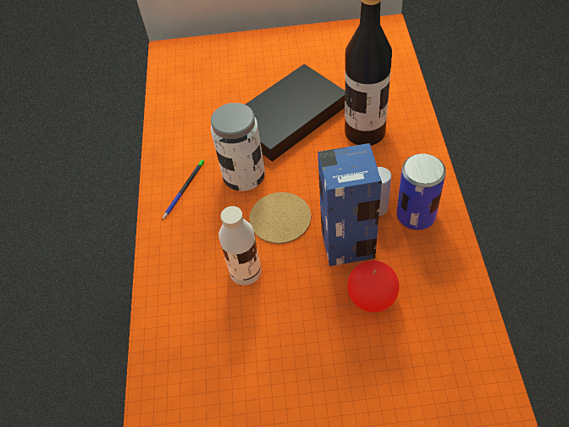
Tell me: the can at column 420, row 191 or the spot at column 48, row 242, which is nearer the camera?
The can at column 420, row 191.

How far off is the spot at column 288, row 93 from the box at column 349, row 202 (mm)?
Around 393 millimeters.

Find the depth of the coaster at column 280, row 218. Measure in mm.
Around 1026 millimeters.

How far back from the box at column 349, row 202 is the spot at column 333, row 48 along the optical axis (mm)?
Around 438 millimeters.

